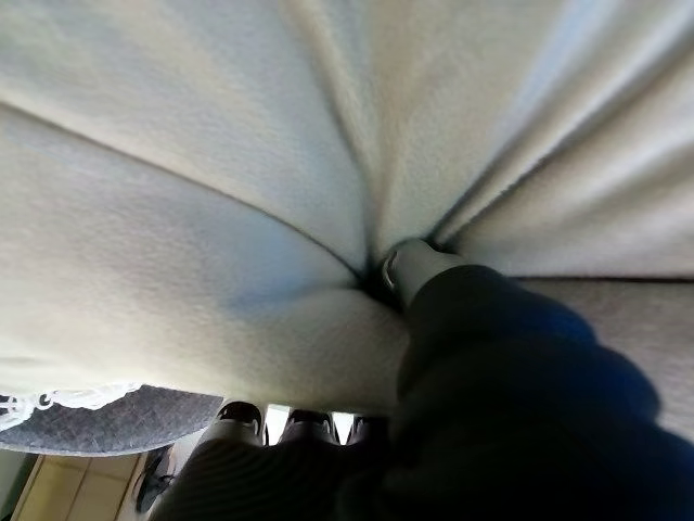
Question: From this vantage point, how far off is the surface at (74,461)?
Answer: 101.1 centimeters

